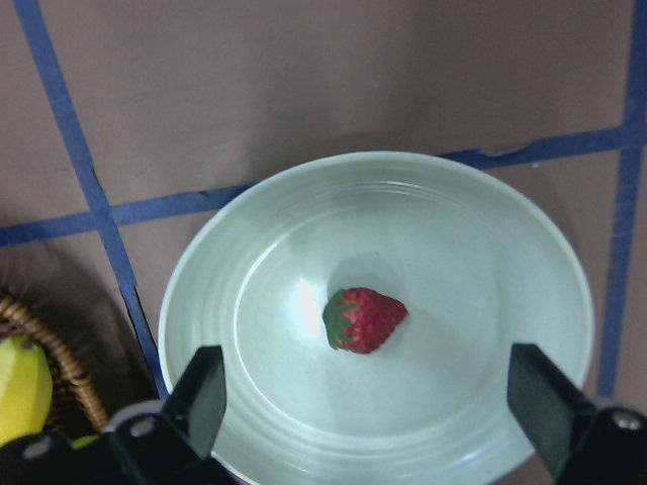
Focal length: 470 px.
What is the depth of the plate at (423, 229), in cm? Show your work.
Real size ≈ 18.3 cm
Opposite edges: (161, 318), (591, 318)
Size in pixels = 591 - 161 = 430 px
Depth = focal length × real size / size in pixels = 470 × 18.3 / 430 = 20.0 cm
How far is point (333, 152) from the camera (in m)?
0.200
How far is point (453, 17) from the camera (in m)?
0.179
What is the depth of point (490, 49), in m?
0.183
